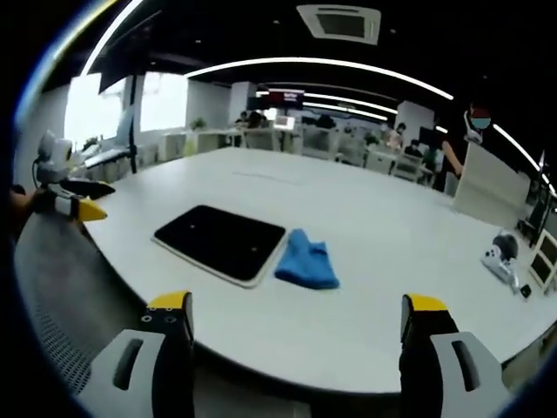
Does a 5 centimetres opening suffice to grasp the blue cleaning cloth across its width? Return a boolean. False
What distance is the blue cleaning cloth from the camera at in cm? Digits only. 25.8
